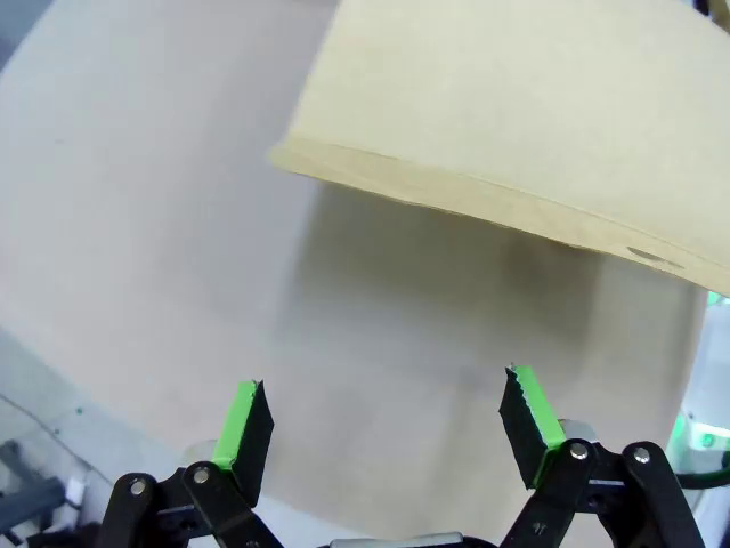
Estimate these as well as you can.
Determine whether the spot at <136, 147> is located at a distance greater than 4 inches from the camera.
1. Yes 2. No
1
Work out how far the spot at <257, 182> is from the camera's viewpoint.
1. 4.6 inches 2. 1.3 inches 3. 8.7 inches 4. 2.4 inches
3
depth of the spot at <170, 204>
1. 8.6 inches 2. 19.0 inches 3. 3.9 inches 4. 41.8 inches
1
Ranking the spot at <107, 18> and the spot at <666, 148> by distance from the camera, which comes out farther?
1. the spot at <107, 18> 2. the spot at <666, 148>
1
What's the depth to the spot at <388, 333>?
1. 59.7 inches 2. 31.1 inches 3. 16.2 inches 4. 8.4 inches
4
